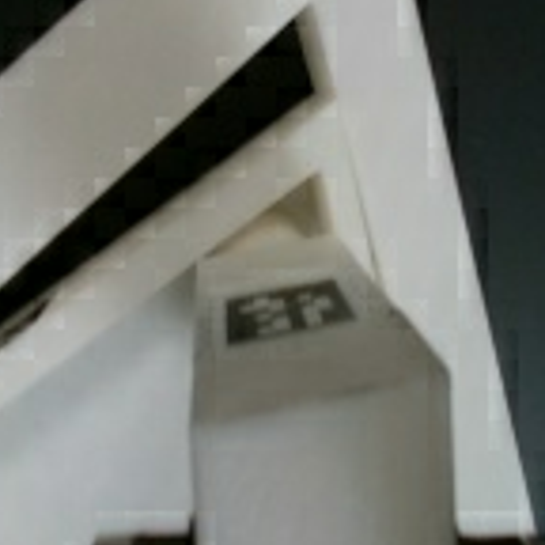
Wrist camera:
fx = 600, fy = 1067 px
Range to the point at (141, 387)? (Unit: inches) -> 6.3 inches
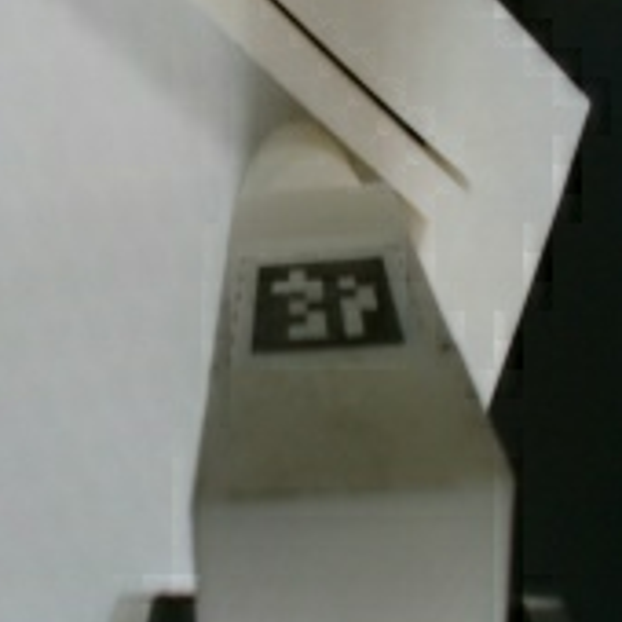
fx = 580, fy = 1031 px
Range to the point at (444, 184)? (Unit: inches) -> 5.1 inches
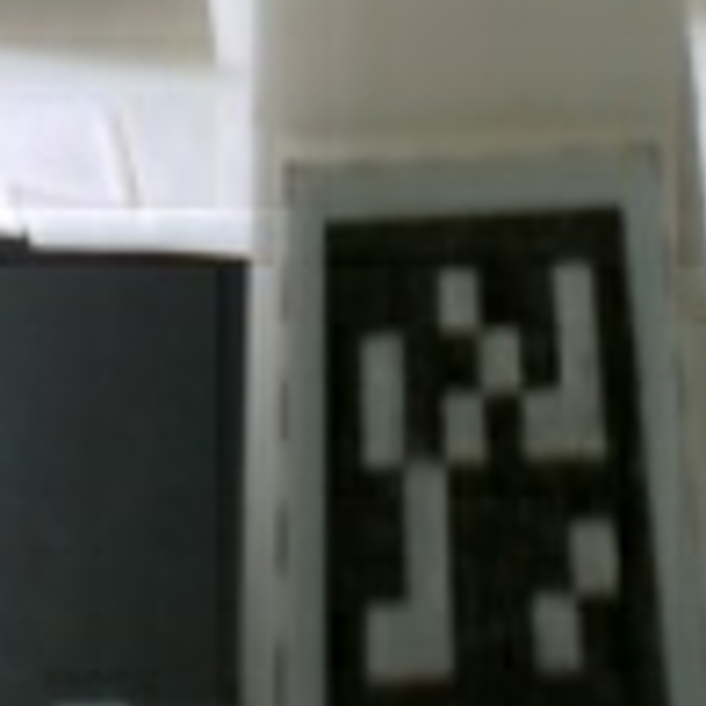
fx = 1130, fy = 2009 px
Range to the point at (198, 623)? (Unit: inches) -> 11.0 inches
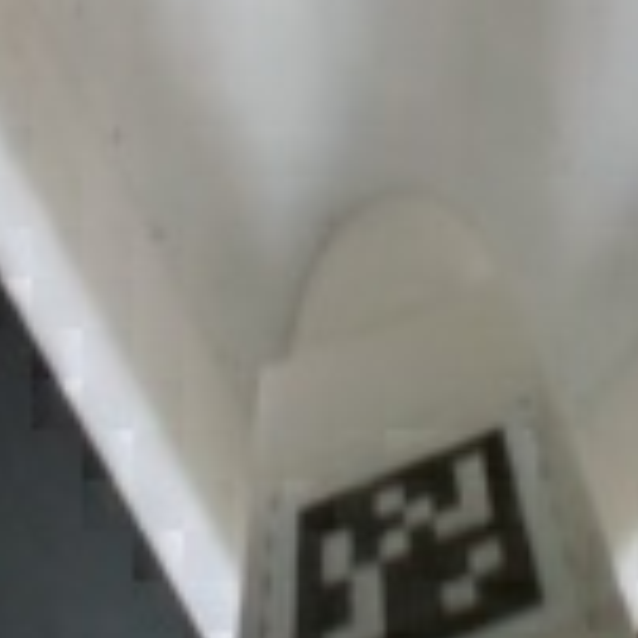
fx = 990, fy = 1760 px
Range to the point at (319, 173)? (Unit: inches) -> 5.6 inches
